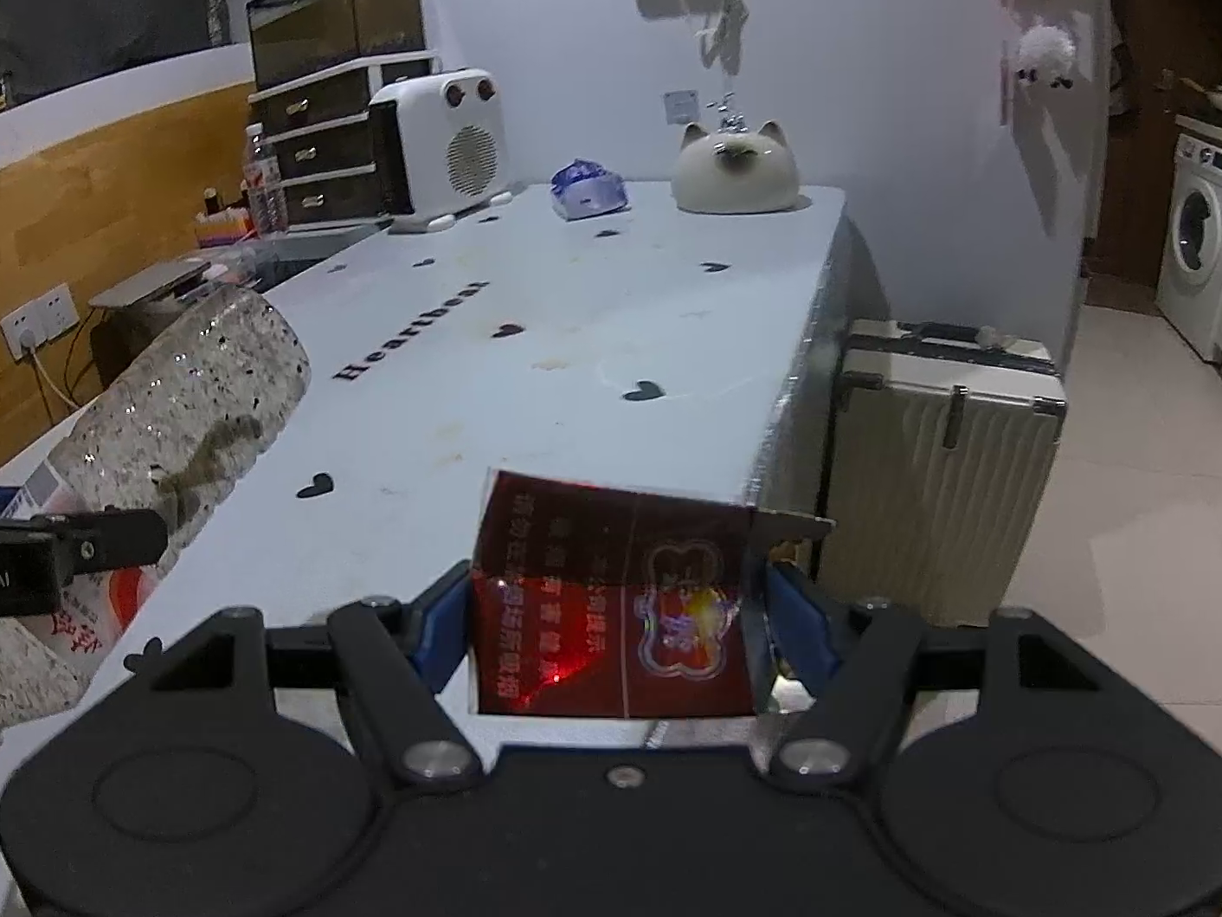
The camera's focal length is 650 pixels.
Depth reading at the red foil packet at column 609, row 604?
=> Depth: 124 mm.
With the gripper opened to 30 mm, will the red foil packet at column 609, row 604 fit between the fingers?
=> no
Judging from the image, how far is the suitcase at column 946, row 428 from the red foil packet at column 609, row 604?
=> Close to 839 mm.
